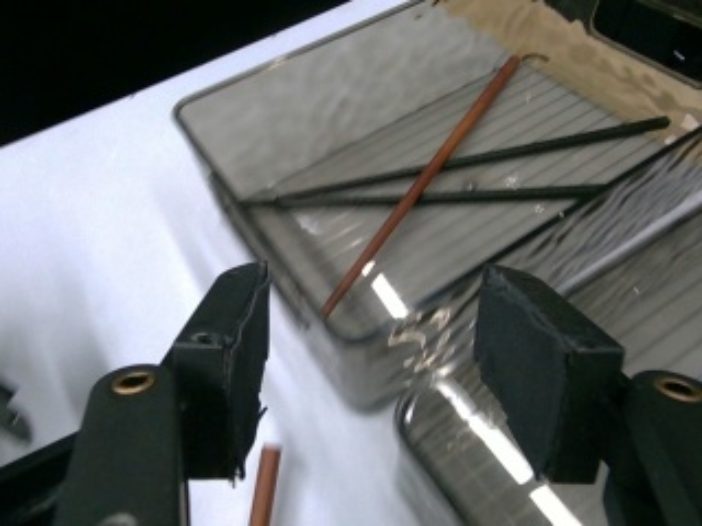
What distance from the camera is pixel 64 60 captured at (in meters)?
0.398

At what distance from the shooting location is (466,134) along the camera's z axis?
296 millimetres

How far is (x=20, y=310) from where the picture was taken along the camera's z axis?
25.4 cm

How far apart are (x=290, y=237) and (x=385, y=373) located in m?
0.115

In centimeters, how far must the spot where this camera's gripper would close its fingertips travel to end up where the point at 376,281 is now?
13.4

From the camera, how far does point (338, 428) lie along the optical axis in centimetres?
20.7

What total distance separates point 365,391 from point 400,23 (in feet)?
0.668

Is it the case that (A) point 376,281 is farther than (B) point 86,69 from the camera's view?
No

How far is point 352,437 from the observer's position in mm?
205

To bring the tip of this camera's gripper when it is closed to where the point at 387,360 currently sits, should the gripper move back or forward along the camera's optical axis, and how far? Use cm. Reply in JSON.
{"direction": "forward", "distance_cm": 5.5}

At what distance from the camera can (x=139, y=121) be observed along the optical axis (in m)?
0.341

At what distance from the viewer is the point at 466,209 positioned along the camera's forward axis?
270 mm

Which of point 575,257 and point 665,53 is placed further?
point 665,53

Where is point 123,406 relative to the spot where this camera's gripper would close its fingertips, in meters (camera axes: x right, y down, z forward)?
(-0.032, 0.012, -0.053)

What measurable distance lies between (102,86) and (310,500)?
409mm

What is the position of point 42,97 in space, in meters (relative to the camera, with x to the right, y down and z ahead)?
(-0.272, -0.146, 0.405)

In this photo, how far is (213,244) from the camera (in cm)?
27.1

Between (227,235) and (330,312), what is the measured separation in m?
0.081

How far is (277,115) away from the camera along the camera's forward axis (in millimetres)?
262

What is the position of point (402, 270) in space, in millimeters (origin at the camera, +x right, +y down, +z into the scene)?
(26, 4, 249)

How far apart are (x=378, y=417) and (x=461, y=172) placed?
154mm

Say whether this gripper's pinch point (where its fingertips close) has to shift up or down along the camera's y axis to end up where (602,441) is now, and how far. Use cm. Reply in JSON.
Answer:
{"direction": "down", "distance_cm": 2.0}

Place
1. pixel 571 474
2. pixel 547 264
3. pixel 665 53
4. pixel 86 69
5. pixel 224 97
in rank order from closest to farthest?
pixel 571 474
pixel 547 264
pixel 224 97
pixel 665 53
pixel 86 69

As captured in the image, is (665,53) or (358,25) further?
(665,53)

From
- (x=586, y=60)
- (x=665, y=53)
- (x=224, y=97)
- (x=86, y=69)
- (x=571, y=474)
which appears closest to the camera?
(x=571, y=474)

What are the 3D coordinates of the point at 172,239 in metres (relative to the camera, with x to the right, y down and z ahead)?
(-0.105, -0.014, 0.275)

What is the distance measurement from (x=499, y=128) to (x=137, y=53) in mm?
330
